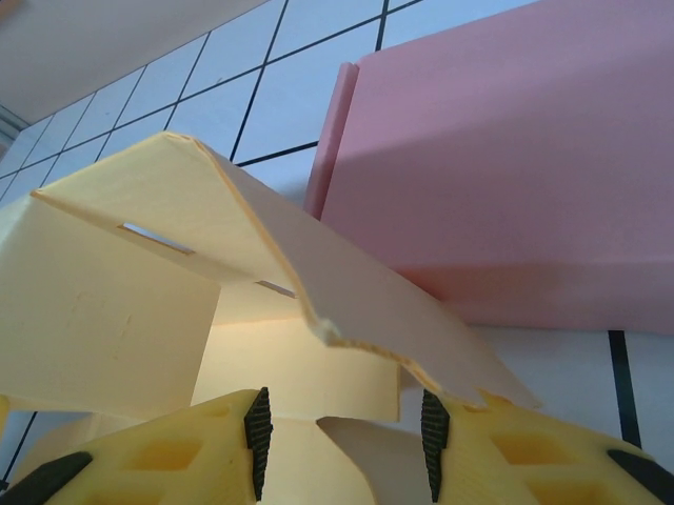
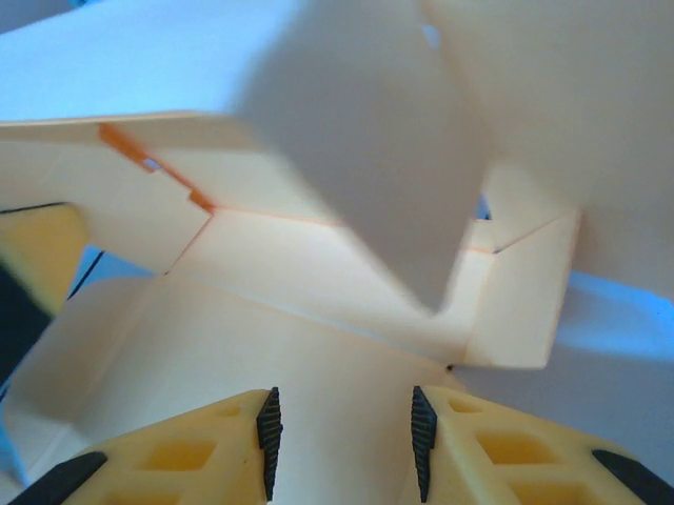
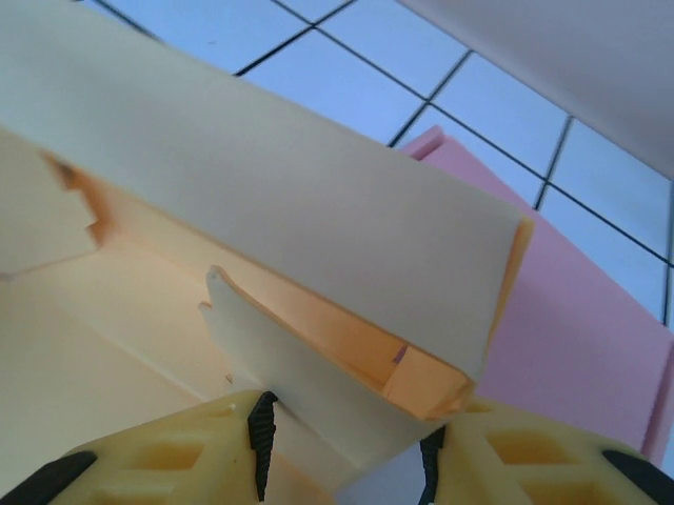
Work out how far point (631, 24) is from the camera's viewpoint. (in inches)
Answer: It's about 12.4 in away.
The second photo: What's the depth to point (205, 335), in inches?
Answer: Approximately 6.7 in.
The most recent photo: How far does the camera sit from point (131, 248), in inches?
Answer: Maybe 6.9 in.
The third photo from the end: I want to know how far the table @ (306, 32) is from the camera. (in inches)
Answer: Looks like 12.1 in.
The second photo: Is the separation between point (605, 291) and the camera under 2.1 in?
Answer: No
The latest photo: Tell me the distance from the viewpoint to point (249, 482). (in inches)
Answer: I'd estimate 2.9 in.
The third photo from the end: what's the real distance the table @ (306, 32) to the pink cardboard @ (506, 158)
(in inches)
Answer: Straight line: 9.6 in.
